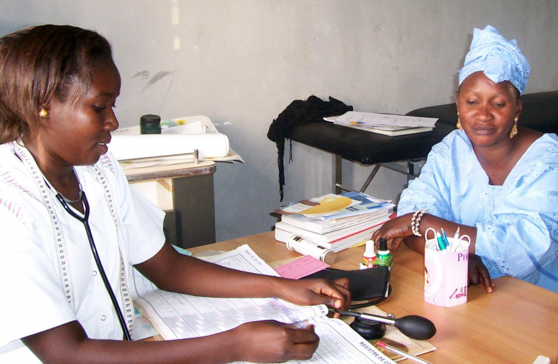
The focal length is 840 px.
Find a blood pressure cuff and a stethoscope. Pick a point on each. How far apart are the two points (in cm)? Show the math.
Blood pressure cuff: pixel (361, 281), depth ≈ 190.2 cm
Stethoscope: pixel (95, 254), depth ≈ 175.4 cm
Offset in the image plane ≈ 57.6 cm
Depth offset = 190.2 - 175.4 = 14.8 cm
Straight-line distance = √(offset in the image plane² + depth offset²) = √(57.6² + 14.8²) = 59.5 cm
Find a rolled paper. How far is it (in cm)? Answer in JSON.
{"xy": [168, 145], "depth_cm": 257.1}
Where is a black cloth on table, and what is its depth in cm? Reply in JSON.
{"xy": [297, 118], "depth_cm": 356.5}
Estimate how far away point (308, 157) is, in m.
3.86
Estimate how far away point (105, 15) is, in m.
3.15
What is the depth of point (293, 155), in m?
3.81
